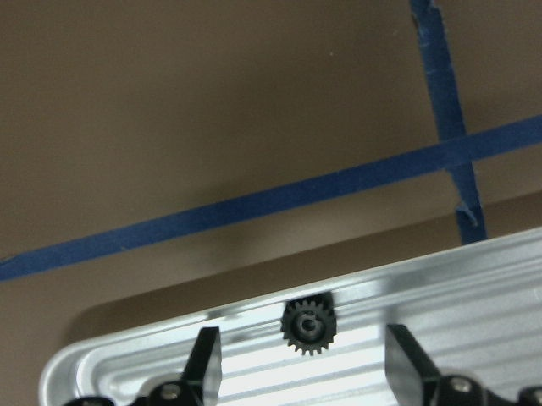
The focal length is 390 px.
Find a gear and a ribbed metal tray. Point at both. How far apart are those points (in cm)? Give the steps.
Gear: at (309, 323), depth ≈ 15.2 cm
Ribbed metal tray: at (469, 300), depth ≈ 15.3 cm
Offset in the image plane ≈ 6.3 cm
Depth offset = 15.3 − 15.2 = 0.1 cm
Total distance = √(offset in the image plane² + depth offset²) = √(6.3² + 0.1²) = 6.3 cm
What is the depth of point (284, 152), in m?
0.15
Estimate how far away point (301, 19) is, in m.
0.15
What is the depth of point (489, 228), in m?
0.15
